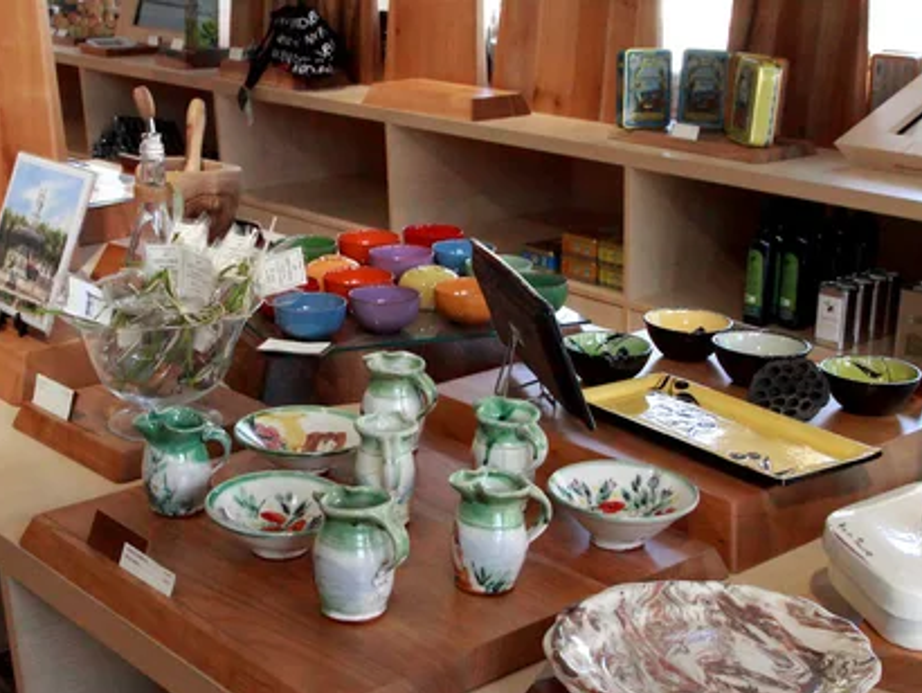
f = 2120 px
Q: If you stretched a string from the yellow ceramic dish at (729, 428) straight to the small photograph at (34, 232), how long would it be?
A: ~0.88 metres
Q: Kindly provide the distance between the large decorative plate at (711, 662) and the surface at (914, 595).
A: ~0.18 metres
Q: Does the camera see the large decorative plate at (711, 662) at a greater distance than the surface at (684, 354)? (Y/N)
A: N
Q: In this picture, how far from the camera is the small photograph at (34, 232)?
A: ~2.48 metres
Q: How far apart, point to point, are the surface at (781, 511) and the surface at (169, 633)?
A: ~0.59 metres
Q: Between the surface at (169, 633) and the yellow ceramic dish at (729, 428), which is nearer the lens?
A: the surface at (169, 633)
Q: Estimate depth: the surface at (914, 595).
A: ~1.76 metres
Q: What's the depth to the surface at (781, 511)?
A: ~2.02 metres
